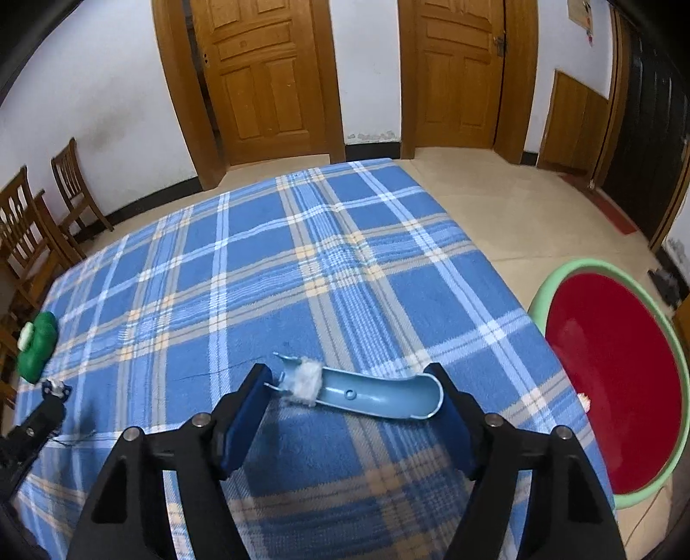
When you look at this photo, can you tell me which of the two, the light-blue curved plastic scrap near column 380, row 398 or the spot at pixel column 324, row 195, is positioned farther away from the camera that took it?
The spot at pixel column 324, row 195
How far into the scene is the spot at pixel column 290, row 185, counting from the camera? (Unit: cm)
25.7 centimeters
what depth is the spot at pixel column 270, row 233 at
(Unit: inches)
8.1 inches
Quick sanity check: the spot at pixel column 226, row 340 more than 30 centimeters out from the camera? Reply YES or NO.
NO
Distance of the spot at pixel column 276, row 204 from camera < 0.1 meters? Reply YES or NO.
NO
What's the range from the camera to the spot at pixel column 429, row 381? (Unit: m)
0.100 meters
